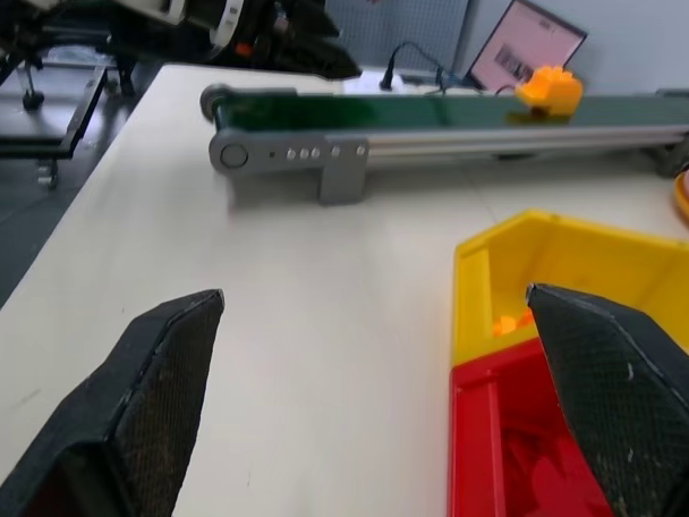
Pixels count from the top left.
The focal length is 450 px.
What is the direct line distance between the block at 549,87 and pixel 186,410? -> Around 50.9 cm
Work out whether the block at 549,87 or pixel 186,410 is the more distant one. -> The block at 549,87
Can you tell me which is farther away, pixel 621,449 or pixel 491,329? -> Pixel 491,329
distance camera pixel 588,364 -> Around 8.1 cm
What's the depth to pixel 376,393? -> Around 27.3 cm
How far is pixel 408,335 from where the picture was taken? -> Around 31.1 cm
